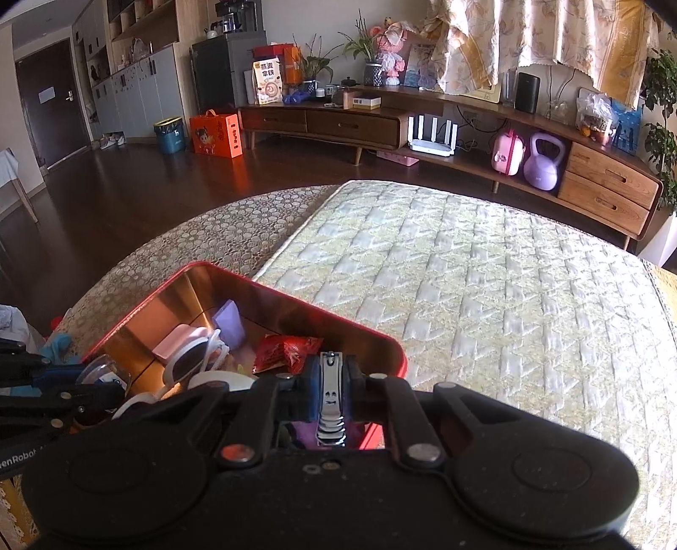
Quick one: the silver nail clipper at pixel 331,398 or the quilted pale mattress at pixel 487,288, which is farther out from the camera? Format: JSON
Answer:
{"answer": "quilted pale mattress"}
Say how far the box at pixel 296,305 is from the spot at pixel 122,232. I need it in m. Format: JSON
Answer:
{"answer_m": 1.675}
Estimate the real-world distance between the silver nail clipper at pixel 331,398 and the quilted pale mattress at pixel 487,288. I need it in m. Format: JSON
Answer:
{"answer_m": 0.242}
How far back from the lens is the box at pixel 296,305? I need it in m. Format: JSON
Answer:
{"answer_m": 0.203}
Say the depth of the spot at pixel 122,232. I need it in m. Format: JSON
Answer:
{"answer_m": 1.415}
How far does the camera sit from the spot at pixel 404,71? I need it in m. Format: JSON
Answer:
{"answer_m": 1.443}
